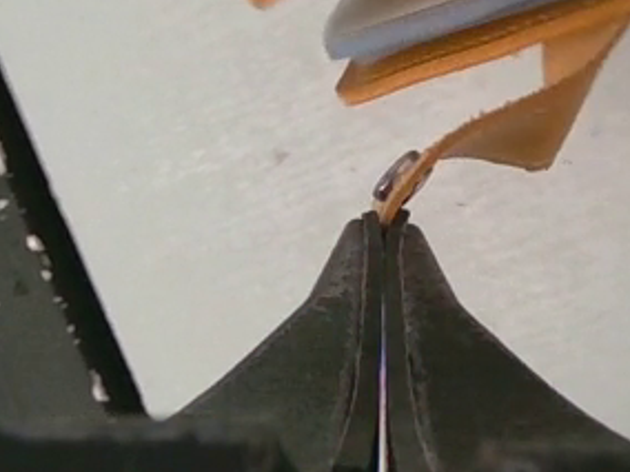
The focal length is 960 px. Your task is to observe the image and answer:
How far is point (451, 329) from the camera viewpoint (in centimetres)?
10.0

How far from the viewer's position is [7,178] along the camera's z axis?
12.86 inches

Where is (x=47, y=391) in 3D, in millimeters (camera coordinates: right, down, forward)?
(-91, 52, 344)

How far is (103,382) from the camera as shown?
333 mm

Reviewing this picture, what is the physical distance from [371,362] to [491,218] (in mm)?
160

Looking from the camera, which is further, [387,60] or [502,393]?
[387,60]

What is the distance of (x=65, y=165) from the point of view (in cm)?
31.4

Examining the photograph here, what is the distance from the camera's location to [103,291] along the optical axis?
1.054 feet

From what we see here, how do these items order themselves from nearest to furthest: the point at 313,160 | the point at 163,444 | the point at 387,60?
the point at 163,444, the point at 387,60, the point at 313,160

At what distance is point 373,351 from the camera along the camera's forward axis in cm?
9.4

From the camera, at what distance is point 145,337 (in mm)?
317

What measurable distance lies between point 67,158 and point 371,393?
0.24 m

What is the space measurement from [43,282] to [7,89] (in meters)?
0.07

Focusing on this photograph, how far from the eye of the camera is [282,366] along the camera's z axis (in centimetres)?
9.1

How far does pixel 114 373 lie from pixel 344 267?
8.82 inches

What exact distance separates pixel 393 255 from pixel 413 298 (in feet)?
0.05

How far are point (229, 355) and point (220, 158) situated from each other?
0.06 metres

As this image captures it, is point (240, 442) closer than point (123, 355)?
Yes

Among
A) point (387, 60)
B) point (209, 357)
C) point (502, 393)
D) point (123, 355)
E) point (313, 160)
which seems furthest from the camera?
point (123, 355)

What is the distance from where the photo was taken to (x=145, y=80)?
0.945 ft

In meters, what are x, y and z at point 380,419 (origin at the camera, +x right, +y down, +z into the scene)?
(0.005, 0.015, 0.080)

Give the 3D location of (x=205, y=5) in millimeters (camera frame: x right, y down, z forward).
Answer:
(-31, -66, 270)
